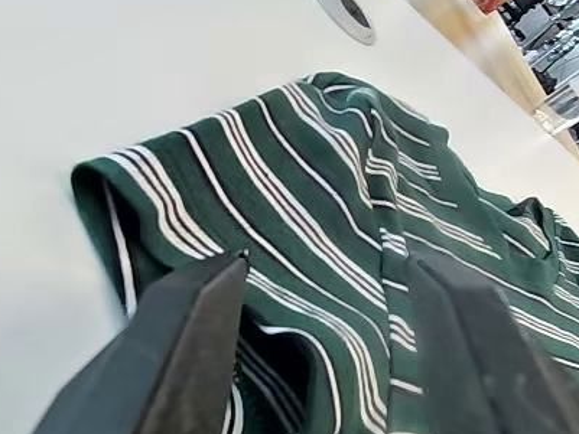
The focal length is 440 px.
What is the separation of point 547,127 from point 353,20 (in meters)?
0.476

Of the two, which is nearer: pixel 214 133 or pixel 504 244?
pixel 214 133

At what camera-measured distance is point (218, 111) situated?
0.166 metres

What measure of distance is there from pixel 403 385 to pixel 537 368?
95mm

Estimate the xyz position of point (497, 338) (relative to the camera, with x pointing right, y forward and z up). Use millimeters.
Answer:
(30, 62, -18)

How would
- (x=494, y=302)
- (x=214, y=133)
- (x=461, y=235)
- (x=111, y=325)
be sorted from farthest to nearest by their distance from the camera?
(x=461, y=235), (x=214, y=133), (x=111, y=325), (x=494, y=302)

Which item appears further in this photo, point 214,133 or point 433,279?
point 214,133

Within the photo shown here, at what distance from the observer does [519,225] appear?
0.910 feet

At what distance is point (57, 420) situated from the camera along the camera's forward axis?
56 millimetres

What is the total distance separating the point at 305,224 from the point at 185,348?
0.094 m

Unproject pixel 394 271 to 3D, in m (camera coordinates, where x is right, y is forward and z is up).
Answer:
(0.043, 0.176, -0.023)

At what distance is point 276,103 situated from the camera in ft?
0.578

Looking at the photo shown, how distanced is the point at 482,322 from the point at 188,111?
123 millimetres

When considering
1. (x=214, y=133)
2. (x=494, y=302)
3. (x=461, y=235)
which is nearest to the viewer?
(x=494, y=302)

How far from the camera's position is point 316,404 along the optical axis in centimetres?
10.9

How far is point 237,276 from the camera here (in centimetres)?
9.0

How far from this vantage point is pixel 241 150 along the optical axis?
152mm

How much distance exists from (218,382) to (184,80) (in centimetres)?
11.8

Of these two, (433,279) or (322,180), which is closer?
(433,279)

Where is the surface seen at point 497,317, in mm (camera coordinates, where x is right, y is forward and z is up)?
(32, 65, -15)

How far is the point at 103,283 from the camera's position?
10.8cm

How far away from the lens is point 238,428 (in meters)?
0.105

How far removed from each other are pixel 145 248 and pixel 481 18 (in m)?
0.782
